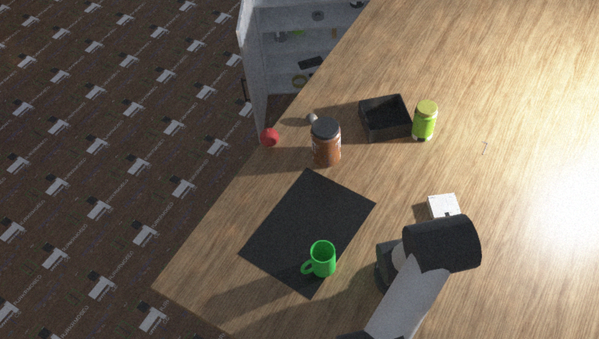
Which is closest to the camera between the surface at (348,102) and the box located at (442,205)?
the box located at (442,205)

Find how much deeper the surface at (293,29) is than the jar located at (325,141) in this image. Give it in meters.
1.14 m

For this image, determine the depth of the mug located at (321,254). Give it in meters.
1.39 m

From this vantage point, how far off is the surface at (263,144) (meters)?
1.62 m

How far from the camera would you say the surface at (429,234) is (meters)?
0.91 m

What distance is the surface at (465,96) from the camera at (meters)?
1.71 m

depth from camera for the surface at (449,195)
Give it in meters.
1.45 m

